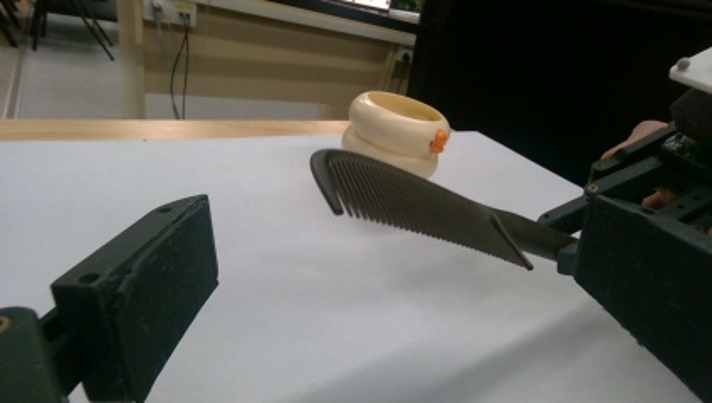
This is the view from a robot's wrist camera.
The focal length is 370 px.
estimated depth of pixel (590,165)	1187 millimeters
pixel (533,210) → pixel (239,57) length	1392 millimeters
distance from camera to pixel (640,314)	77 millimeters
